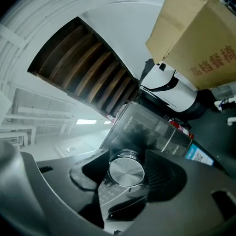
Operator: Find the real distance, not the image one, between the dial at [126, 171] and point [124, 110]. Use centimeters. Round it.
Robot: 10 centimeters.
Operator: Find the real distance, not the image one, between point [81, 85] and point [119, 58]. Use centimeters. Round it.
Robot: 101 centimeters.
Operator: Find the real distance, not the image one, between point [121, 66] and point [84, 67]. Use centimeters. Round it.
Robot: 89 centimeters.
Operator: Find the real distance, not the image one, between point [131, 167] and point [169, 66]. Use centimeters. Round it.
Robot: 117 centimeters.
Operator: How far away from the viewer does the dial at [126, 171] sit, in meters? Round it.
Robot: 0.09 meters.
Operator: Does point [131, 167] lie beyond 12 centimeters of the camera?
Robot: No.
